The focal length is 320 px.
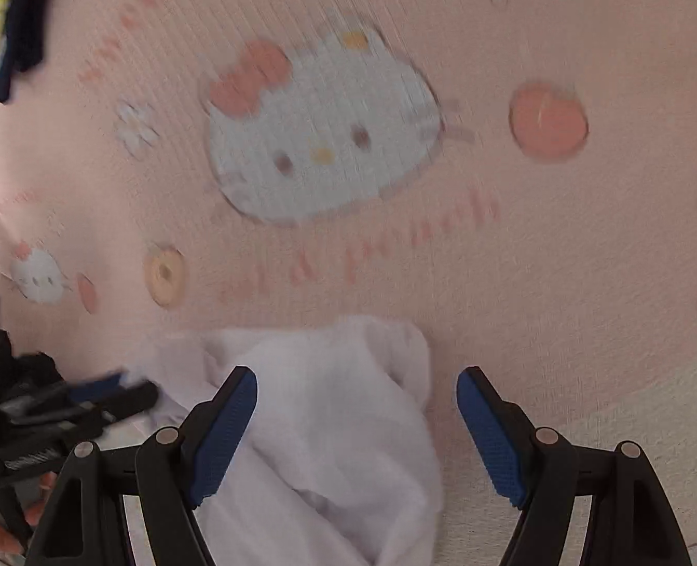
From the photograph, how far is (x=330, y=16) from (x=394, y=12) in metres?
0.038

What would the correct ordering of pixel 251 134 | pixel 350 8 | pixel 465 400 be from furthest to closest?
pixel 251 134 → pixel 350 8 → pixel 465 400

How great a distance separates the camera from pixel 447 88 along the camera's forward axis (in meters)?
0.159

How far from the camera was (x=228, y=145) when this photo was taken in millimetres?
200

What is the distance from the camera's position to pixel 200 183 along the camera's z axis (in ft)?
0.709

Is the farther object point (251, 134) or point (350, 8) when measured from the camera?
point (251, 134)

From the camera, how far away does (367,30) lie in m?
0.145

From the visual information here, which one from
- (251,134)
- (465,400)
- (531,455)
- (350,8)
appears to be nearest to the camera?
(531,455)

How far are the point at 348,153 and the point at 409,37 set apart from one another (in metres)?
0.085

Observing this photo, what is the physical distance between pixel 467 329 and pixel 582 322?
0.058m

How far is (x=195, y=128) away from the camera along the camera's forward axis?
197mm

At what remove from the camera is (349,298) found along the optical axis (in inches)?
7.33

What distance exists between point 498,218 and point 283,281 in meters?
0.139

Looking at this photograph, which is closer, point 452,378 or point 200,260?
point 452,378

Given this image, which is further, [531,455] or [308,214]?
[308,214]

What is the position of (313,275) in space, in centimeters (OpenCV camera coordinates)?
(-2.2, -0.5, 20.2)

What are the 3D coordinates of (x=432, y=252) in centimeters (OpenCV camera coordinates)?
(4.7, -1.7, 17.2)

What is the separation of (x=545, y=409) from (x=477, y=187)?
0.126 meters

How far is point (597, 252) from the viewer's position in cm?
12.6

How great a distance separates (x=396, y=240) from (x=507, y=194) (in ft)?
0.234

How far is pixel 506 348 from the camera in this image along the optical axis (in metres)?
0.132

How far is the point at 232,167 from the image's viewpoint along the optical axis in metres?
0.207

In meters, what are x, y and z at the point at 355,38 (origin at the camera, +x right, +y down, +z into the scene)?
(0.003, -0.145, 0.149)
